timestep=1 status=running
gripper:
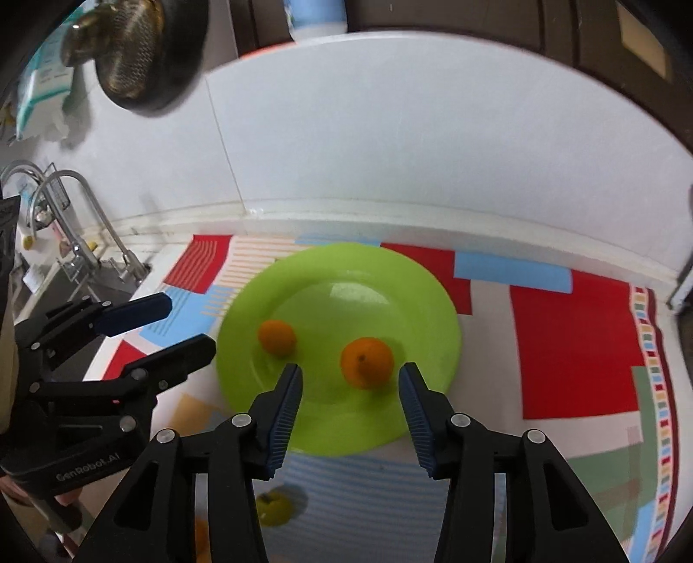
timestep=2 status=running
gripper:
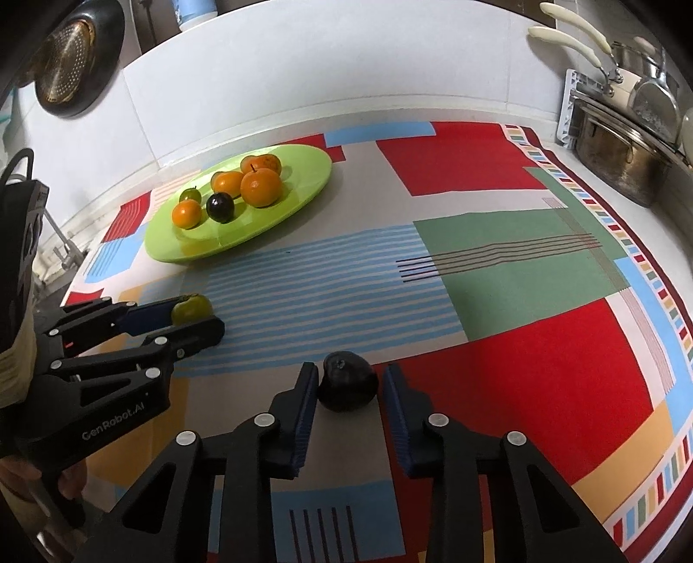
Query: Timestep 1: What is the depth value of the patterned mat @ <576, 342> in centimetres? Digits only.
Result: 20.2
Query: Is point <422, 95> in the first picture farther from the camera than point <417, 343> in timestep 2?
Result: Yes
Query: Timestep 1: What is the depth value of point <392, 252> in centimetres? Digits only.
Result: 28.2
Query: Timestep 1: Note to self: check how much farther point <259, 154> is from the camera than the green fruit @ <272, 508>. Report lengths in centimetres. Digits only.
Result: 13.4
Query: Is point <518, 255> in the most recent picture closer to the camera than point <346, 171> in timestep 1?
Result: Yes
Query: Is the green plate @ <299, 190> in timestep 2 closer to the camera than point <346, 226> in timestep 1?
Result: Yes
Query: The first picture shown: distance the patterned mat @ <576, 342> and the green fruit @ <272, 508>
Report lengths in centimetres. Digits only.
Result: 31.2
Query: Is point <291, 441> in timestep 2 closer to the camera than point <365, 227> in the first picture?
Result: Yes
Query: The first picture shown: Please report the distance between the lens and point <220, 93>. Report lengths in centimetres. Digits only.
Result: 20.3
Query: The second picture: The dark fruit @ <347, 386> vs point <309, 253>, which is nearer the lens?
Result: dark fruit @ <347, 386>
